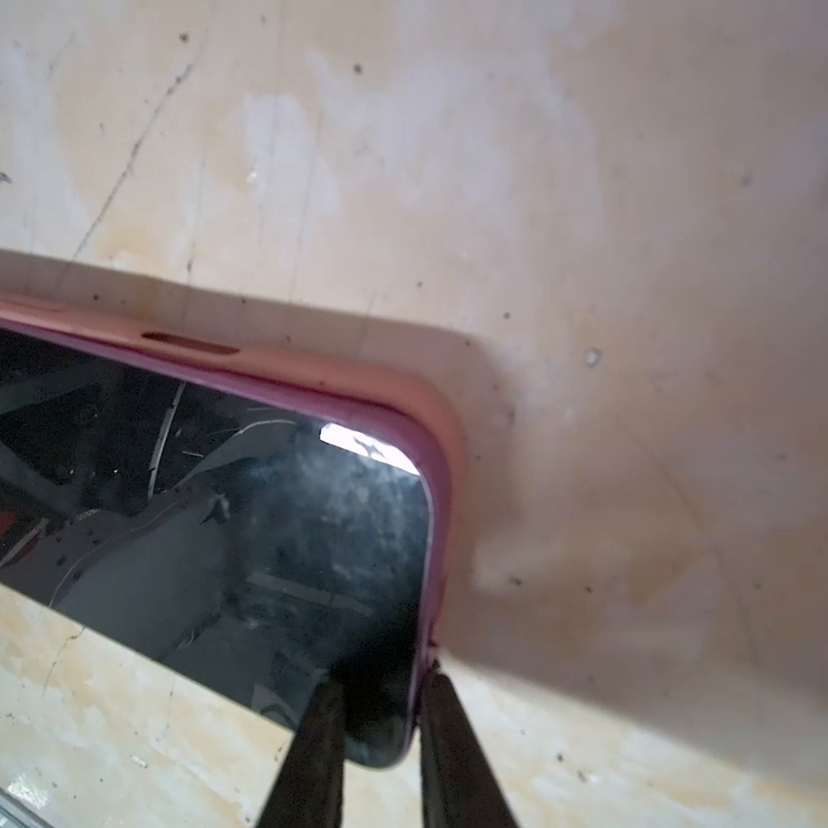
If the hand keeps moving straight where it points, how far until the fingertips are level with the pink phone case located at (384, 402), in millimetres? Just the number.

13

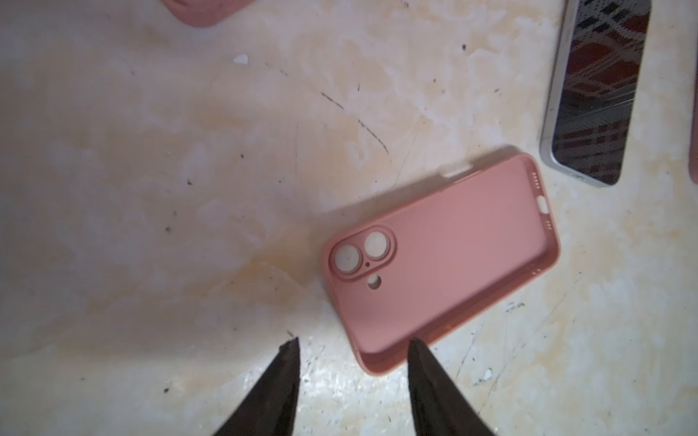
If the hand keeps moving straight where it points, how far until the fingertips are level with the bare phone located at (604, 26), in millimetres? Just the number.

151

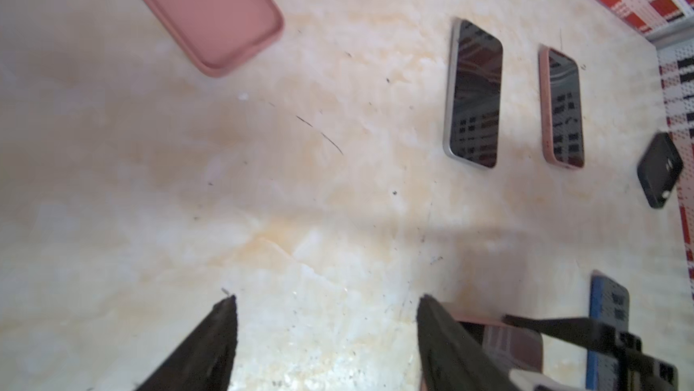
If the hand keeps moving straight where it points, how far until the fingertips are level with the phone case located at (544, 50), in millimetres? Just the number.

321

